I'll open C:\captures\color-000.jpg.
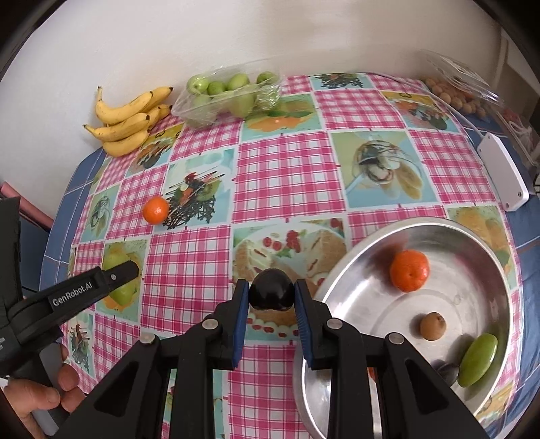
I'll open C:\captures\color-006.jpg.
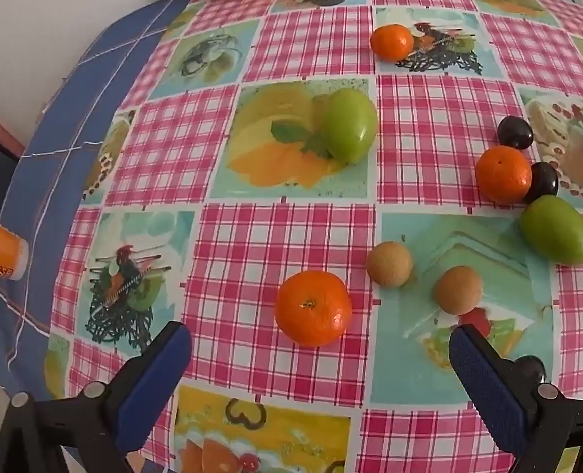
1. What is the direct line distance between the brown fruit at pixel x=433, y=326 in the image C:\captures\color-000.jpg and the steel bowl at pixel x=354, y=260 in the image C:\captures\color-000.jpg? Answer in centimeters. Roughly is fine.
10cm
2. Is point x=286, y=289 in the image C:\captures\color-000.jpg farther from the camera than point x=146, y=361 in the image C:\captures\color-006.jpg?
yes
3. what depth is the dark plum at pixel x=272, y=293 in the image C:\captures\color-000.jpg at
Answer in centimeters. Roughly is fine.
11cm
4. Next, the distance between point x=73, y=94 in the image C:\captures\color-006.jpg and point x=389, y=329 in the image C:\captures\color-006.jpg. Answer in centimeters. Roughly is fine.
57cm
